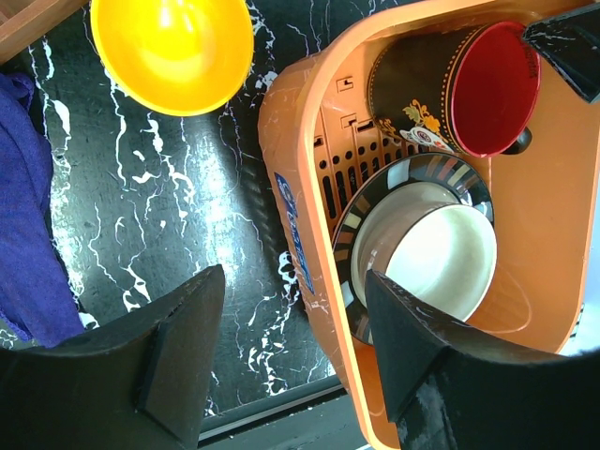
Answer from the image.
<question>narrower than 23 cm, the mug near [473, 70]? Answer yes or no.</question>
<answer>yes</answer>
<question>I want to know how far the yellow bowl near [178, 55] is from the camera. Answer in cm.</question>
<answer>29.2</answer>
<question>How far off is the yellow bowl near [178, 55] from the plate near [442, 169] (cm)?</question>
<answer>27.2</answer>
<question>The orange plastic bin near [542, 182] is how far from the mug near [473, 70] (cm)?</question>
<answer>13.6</answer>
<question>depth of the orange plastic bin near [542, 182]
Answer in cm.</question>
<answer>36.6</answer>
